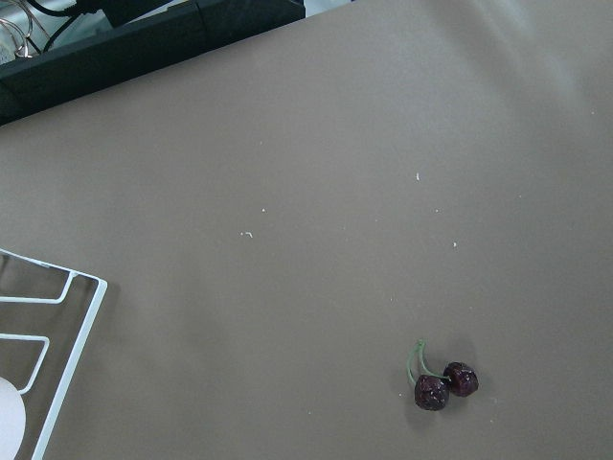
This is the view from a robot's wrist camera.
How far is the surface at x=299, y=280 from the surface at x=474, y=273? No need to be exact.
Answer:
Roughly 15 cm.
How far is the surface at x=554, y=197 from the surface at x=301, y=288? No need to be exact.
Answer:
Roughly 25 cm.
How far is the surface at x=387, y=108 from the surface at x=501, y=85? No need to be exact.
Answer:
Roughly 12 cm.
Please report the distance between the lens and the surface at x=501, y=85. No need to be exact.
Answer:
Roughly 44 cm.
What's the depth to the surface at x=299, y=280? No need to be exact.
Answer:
Roughly 39 cm.
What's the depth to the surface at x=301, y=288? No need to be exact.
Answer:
Roughly 38 cm.
